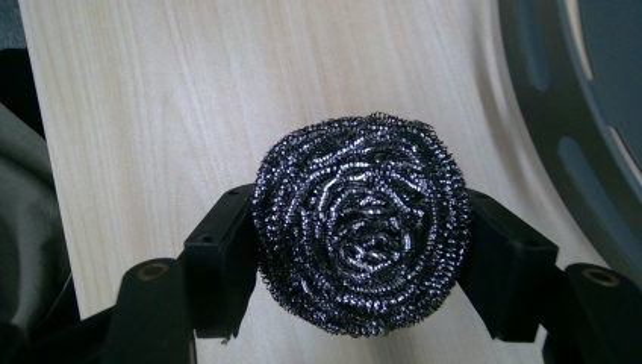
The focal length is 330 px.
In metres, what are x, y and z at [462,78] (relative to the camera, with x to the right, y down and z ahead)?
(0.067, -0.049, 0.155)

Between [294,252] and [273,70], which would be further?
[273,70]

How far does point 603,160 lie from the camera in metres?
0.12

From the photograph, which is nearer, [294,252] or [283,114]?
[294,252]

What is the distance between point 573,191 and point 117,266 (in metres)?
0.21

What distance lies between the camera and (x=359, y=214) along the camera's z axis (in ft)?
0.21

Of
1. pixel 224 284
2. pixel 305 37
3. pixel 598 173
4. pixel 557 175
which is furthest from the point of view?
pixel 305 37

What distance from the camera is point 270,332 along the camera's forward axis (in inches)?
6.17

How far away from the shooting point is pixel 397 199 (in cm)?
6.5

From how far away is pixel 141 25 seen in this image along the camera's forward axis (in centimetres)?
17.3

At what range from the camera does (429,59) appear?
0.516 ft

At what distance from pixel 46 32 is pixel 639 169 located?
303mm

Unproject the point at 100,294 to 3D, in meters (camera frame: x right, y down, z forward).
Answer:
(-0.111, 0.057, 0.165)

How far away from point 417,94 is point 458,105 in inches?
0.77

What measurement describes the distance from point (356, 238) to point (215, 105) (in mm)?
128

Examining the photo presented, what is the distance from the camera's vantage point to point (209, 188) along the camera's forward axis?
0.538 feet

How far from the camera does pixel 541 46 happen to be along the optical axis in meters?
0.14

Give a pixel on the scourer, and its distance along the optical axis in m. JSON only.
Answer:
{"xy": [361, 220], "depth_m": 0.065}
